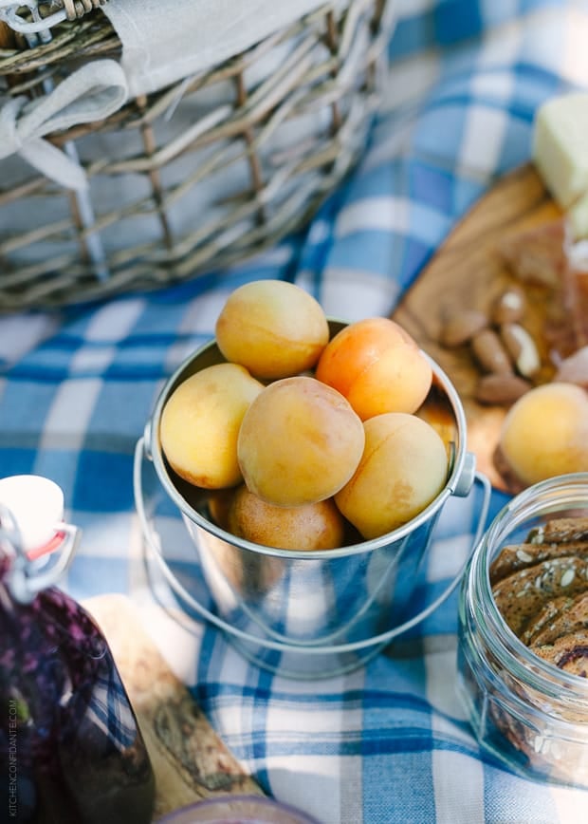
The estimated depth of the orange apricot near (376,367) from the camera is 461 mm.
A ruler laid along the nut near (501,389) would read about 28 mm.
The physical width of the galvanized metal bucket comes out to 131 mm.
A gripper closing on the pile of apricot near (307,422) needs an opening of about 101 mm.
